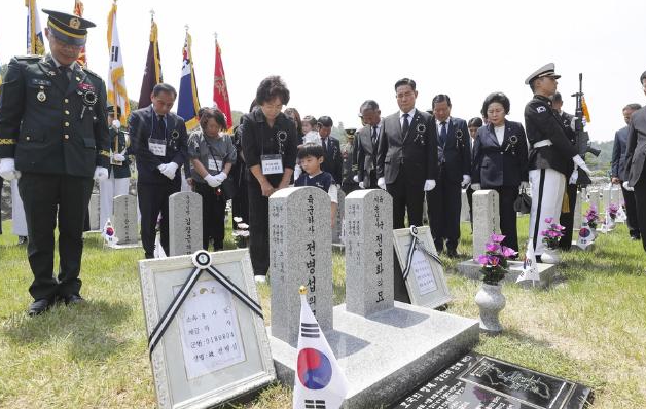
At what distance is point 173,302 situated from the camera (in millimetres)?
2045

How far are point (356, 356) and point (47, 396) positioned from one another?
1.71m

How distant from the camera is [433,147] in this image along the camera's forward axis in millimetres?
5079

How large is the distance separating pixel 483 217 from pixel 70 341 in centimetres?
447

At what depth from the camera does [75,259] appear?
3.70m

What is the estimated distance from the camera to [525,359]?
8.61 feet

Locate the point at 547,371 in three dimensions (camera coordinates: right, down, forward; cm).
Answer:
(139, 103, 247)

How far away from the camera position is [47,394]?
2.21 metres

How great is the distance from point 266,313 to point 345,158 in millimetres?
6385

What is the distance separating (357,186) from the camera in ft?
29.8

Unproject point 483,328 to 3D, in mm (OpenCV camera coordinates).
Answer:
(1269, 976, 3152)

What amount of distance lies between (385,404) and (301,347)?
708 mm

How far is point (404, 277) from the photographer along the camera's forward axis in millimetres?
3638

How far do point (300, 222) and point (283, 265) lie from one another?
301 millimetres

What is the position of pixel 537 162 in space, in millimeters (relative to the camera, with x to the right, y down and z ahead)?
(2726, -528, 5100)

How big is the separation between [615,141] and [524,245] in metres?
3.17

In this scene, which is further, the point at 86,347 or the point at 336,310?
the point at 336,310

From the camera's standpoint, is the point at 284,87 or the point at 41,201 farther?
the point at 284,87

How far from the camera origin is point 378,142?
5.41m

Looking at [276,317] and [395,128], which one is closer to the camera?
[276,317]

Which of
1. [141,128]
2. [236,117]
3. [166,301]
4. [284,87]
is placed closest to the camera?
[166,301]

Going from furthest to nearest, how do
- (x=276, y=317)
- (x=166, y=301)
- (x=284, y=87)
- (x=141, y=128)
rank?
(x=141, y=128)
(x=284, y=87)
(x=276, y=317)
(x=166, y=301)

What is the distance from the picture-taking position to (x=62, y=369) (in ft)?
8.16
